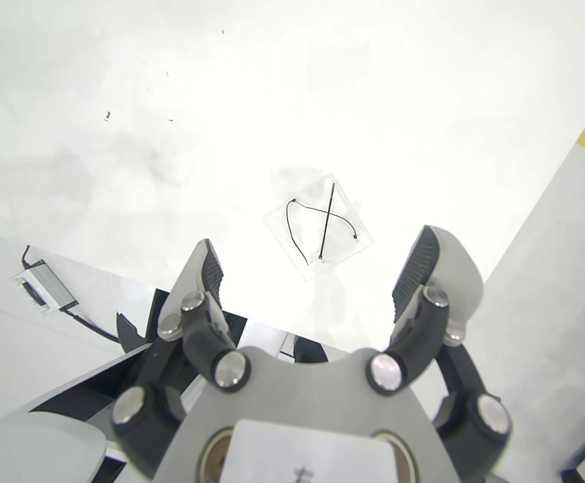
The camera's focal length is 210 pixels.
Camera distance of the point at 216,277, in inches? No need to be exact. about 4 inches
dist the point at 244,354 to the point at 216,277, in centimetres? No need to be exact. about 5 centimetres
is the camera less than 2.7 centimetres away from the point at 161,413 no
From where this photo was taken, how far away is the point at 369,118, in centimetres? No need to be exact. about 23 centimetres
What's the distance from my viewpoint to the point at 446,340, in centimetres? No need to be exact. about 7 centimetres
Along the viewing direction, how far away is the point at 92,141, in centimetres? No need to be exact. about 26 centimetres
